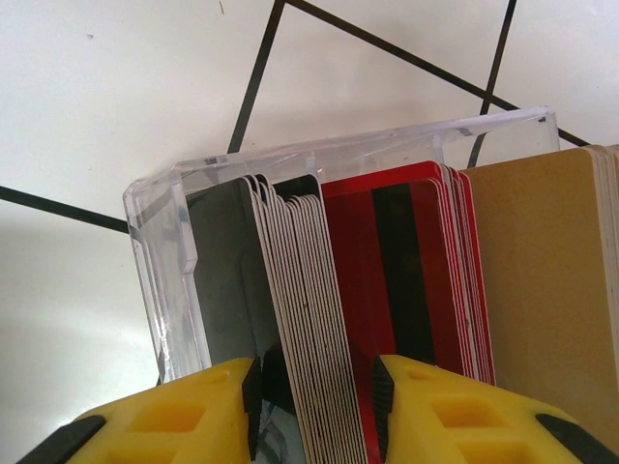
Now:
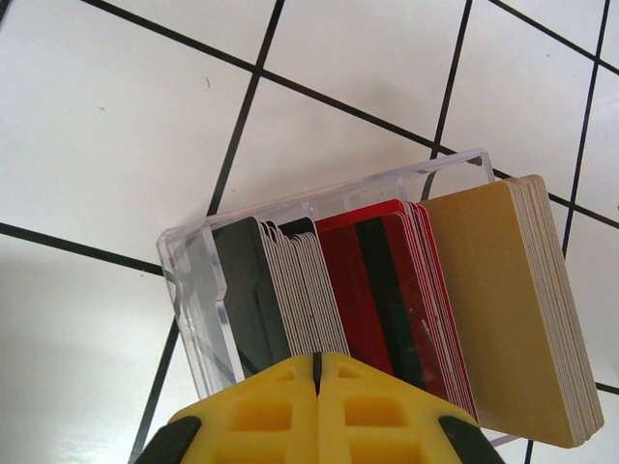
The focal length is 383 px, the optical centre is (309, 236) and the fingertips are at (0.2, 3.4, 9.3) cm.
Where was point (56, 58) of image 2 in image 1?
out of view
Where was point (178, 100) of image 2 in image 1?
[185, 28]
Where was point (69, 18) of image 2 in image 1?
out of view
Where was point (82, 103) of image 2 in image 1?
[65, 29]
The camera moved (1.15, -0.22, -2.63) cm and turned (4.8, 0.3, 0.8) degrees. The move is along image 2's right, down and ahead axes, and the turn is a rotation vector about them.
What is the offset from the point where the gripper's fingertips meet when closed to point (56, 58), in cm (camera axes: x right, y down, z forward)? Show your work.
In image 1: out of view, so can't triangulate
Estimated depth: about 15.3 cm
Right of the camera = (x - centre x) * depth / focal length = (56 - 309) * 15.3 / 383 = -10.1 cm
Down from the camera = (y - centre y) * depth / focal length = (58 - 236) * 15.3 / 383 = -7.1 cm
From the fingertips = (right, down, depth) - fingertips = (-10.1, -7.1, 15.3) - (0.2, 3.4, 9.3) = (-10.3, -10.5, 6.0) cm
Would the fingertips close on that exact spot? no
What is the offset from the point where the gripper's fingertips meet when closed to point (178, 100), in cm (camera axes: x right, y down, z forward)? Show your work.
In image 1: (185, 28)
Lens distortion: small
Corrected for the turn = (185, 28) rotated by (-4.8, -0.3, -0.8) degrees = (185, 69)
Shift in y = 69 - 100 = -31 px
Pixels from centre = 69 - 236 = -167 px
Depth = (focal length * move down - pixels from centre * move ahead) / shift = (383 * (-0.22) - (-167) * (-2.63)) / (-31) = (-84.26 - 439.21) / (-31) = -523.47 / (-31) = 16.9 cm
Right of the camera = (x - centre x) * depth / focal length = (178 - 309) * 16.9 / 383 = -5.8 cm
Down from the camera = (y - centre y) * depth / focal length = (100 - 236) * 16.9 / 383 = -6.0 cm
From the fingertips = (right, down, depth) - fingertips = (-5.8, -6.0, 16.9) - (0.2, 3.4, 9.3) = (-6.0, -9.4, 7.6) cm
Would the fingertips close on that exact spot? no
